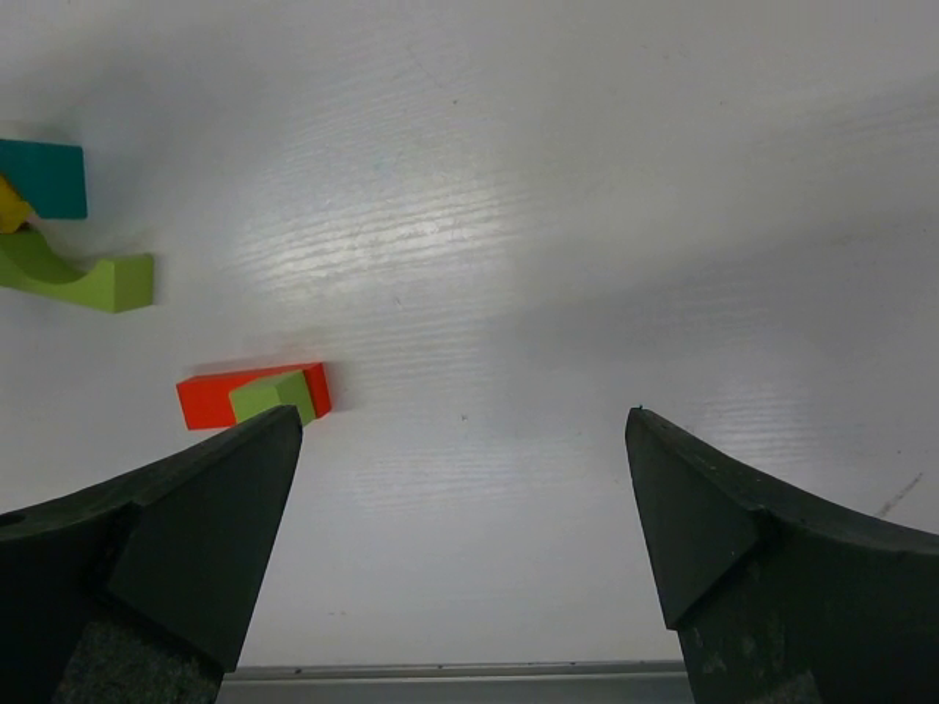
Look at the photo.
If the photo is flipped horizontally, on which side of the yellow block seen at [15, 209] would the small green cube seen at [282, 389] appear: left or right?
left

If I want a cropped picture showing the yellow block seen at [15, 209] without the red block seen at [203, 395], should I cut from the left or right side?
right

Going by the picture, should the small green cube seen at [282, 389] be shifted left or right to make it less off-centre?
right

Nudging the green curved block seen at [119, 285] sideways with fingers on its left side in the camera's view: toward the gripper or away from the gripper?
toward the gripper

